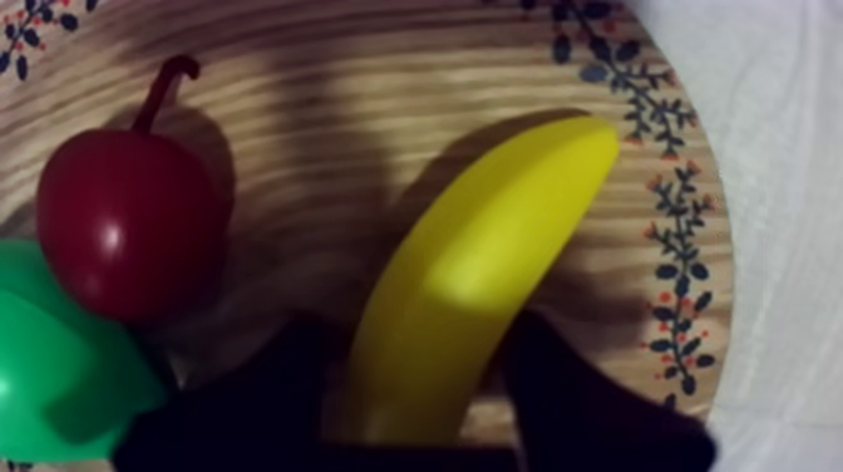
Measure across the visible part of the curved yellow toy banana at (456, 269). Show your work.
True size ~ 2.9 cm
Endpoints: (405, 240), (521, 307)
Size in the image = sqrt((521 - 405)**2 + (307 - 240)**2) = 134 px
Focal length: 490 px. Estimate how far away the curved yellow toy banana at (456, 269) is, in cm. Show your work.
Depth = focal length * true size / size in the image = 490 * 2.9 / 134 = 10.6 cm
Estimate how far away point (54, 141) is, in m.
0.110
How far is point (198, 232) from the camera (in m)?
0.097
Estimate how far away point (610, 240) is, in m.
0.129
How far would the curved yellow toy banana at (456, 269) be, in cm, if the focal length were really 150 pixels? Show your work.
Depth = focal length * true size / size in the image = 150 * 2.9 / 134 = 3.2 cm
